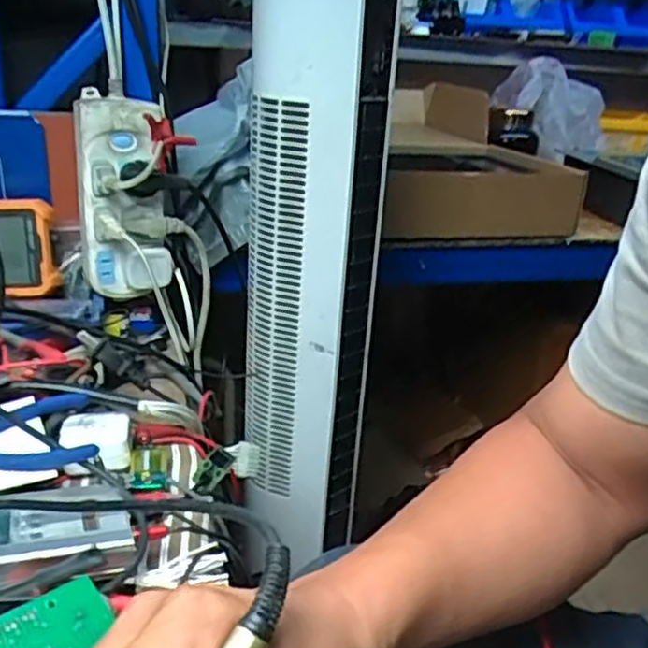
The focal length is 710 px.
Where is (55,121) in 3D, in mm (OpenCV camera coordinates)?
(-242, -183, 644)

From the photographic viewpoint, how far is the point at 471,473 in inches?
15.09

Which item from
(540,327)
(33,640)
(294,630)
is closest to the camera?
(294,630)

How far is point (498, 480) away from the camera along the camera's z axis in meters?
0.373

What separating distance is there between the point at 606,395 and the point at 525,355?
1.058m

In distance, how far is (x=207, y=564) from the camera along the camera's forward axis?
1.385 ft

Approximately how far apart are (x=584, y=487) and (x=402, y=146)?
2.376 feet

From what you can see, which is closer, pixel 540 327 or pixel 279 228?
pixel 279 228

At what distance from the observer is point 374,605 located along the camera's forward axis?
0.971ft

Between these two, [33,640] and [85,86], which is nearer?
[33,640]

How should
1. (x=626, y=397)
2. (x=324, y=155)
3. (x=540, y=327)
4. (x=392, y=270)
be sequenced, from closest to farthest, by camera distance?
(x=626, y=397), (x=324, y=155), (x=392, y=270), (x=540, y=327)

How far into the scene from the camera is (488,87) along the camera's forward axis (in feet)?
4.696

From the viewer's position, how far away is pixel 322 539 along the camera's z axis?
82.5cm

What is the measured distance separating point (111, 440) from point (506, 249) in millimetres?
615

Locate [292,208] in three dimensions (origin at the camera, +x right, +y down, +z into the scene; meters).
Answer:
(-0.032, -0.117, 0.720)

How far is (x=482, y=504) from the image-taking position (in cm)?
36.1

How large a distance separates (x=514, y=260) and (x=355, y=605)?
0.736 m

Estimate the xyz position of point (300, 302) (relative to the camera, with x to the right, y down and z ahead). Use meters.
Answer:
(-0.025, -0.023, 0.760)

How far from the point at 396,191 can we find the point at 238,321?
0.258 metres

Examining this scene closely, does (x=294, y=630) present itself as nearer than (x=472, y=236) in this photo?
Yes

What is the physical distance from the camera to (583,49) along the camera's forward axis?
1.384 metres

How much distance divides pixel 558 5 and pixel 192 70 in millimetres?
781

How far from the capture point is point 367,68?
0.648 meters
